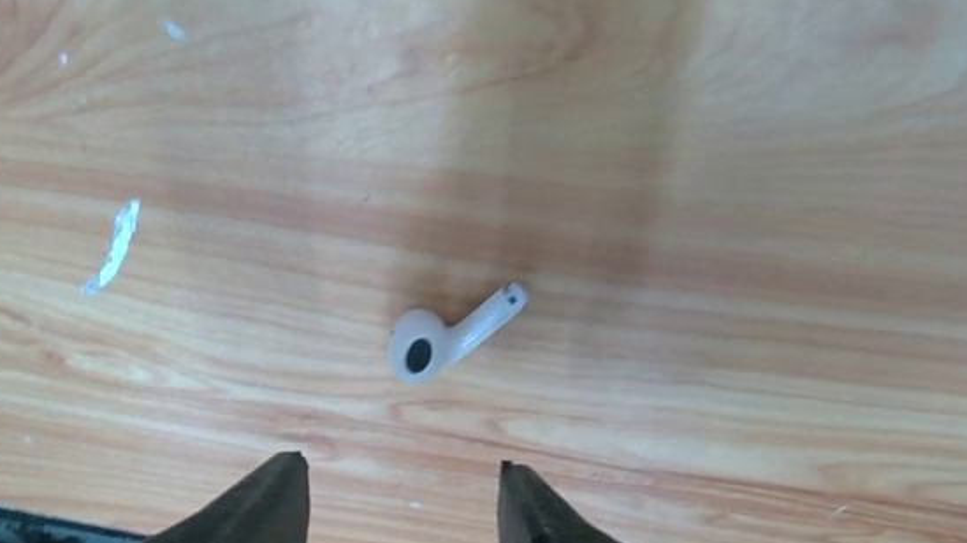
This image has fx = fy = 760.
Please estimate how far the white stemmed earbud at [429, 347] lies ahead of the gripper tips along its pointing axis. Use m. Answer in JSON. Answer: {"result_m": 0.024}
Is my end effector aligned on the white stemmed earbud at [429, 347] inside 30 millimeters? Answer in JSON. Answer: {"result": true}
